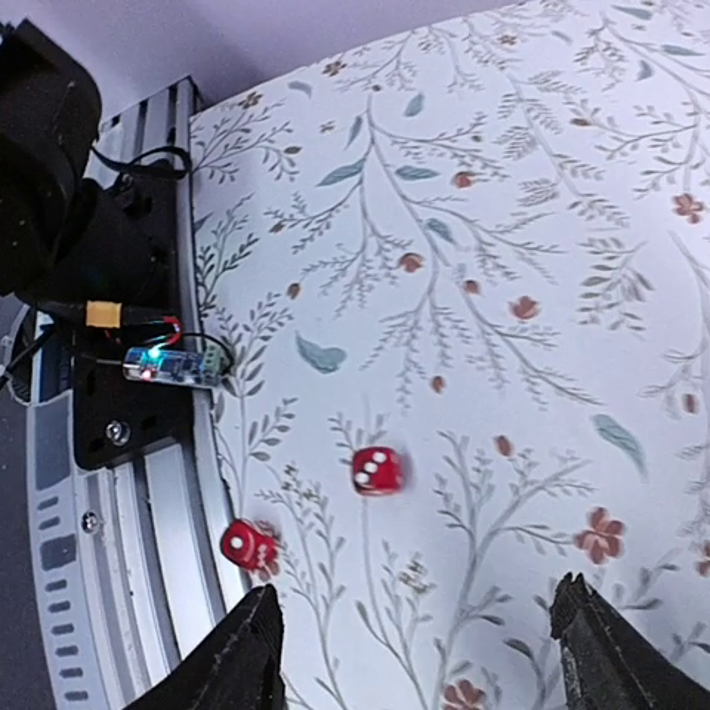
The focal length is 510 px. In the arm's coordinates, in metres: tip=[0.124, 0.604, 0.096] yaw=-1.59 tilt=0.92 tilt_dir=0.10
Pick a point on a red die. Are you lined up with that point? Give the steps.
Red die: at (377, 472)
Going straight down, the gripper lands at: (457, 601)
Error right in the picture ≈ -0.024 m
Error up in the picture ≈ 0.047 m
Picture right, in the arm's axes = (cos(yaw), sin(yaw)) = (cos(-1.59), sin(-1.59)) = (-0.019, -1.000)
Picture up, in the arm's axes = (-sin(yaw), cos(yaw)) = (1.000, -0.019)
Move = error right · picture right + error up · picture up = -0.024 · (-0.019, -1.000) + 0.047 · (1.000, -0.019) = (0.047, 0.023) m
Target = tip + move = (0.124, 0.604) + (0.047, 0.023) = (0.171, 0.627) m
Distance to move = √(0.047² + 0.023²) = 0.052 m
Lined up (within 0.02 m)? 0.052 ≥ 0.02, so no
